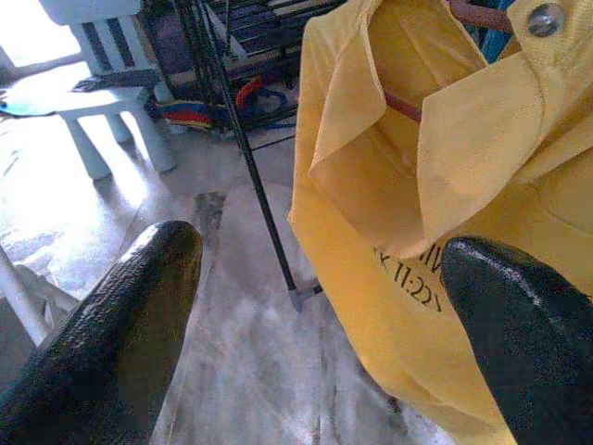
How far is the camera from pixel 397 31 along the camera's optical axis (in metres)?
0.22

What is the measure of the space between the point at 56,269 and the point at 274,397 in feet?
2.47

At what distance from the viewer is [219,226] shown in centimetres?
111.9

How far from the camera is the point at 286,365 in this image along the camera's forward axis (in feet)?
2.67

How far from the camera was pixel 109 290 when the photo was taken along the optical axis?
0.07m

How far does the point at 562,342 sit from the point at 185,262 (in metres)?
0.08

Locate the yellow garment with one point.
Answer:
[435,269]

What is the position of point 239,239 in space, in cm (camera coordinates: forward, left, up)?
(107.3, 17.1, -5.4)

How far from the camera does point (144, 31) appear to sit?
1273 mm

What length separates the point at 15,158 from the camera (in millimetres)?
1511

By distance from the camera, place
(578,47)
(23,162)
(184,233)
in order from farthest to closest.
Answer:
(23,162) → (578,47) → (184,233)

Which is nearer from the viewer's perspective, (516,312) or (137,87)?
(516,312)

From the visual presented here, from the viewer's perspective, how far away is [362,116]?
0.22 metres

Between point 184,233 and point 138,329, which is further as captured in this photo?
point 184,233

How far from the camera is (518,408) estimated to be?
0.07 m

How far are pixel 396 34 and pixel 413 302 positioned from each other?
0.717ft

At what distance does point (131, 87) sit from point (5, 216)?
619 mm

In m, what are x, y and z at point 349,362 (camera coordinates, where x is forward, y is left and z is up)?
(0.801, -0.107, -0.302)
